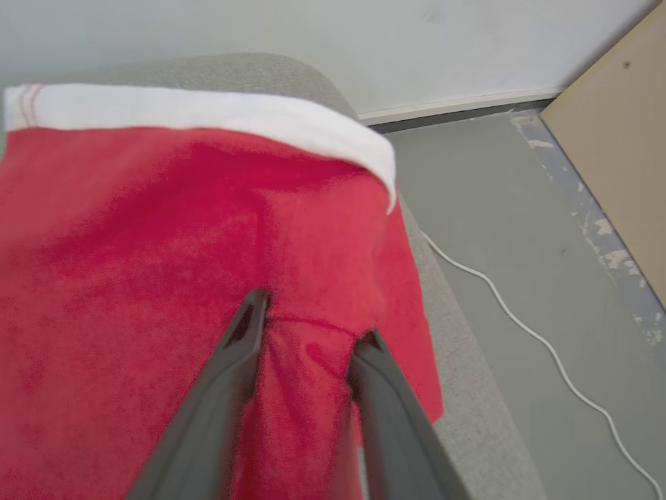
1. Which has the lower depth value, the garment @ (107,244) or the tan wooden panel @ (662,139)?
garment
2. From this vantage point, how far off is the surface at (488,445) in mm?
216
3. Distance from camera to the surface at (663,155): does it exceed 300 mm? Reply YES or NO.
YES
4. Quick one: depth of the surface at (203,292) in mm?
144
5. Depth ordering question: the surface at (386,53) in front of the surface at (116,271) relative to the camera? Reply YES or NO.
NO
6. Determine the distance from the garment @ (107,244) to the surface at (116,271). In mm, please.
12
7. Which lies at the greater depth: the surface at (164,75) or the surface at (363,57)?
surface at (363,57)
